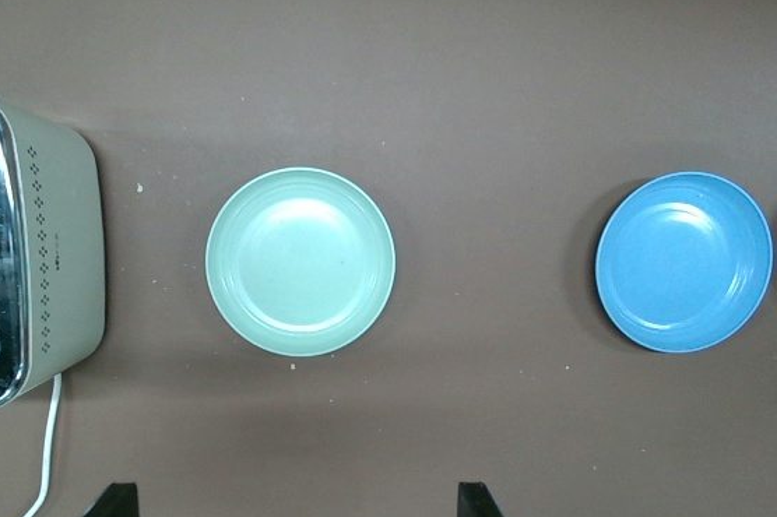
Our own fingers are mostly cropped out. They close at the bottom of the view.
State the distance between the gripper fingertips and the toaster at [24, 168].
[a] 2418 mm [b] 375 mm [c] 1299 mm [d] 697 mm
[b]
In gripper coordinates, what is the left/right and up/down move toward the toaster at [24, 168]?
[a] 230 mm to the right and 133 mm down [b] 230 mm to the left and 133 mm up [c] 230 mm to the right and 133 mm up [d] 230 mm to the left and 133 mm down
[b]
